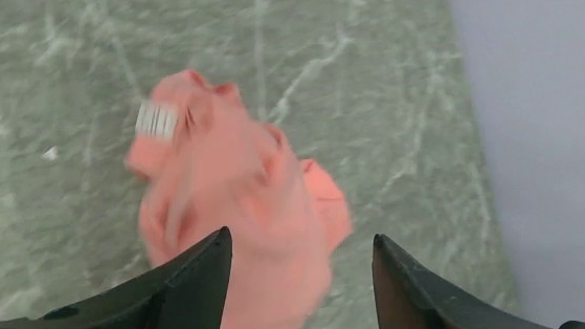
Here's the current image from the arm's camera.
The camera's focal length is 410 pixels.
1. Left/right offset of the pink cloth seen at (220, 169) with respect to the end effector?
0.068 meters to the left
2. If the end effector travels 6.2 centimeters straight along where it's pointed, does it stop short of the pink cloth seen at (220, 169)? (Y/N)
Y
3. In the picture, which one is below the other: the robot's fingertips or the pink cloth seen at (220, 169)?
the robot's fingertips
